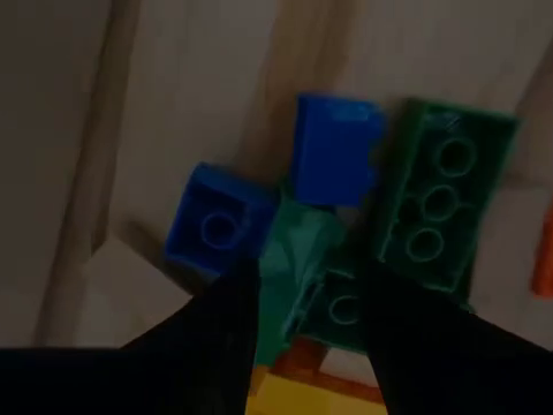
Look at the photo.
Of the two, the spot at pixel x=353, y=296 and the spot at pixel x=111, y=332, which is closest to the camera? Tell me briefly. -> Should be the spot at pixel x=353, y=296.
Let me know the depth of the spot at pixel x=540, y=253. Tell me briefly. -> Depth: 144 mm.
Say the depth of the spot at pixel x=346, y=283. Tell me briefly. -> About 139 mm from the camera.
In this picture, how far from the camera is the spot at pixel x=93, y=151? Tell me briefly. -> Looks like 143 mm.
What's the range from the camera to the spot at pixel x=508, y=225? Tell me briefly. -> About 140 mm from the camera.
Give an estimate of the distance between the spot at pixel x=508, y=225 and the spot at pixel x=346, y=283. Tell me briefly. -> ~65 mm
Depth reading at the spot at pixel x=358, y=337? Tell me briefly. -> Close to 146 mm.
